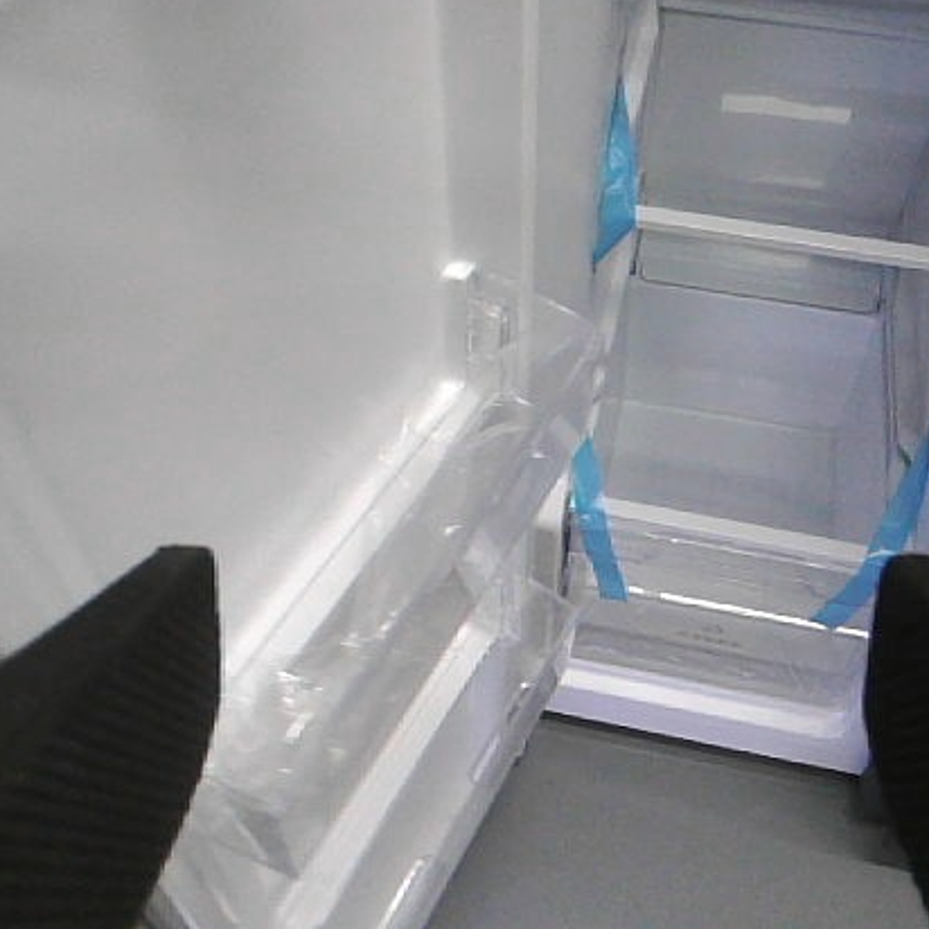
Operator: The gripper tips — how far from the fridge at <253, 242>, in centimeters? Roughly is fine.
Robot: 25
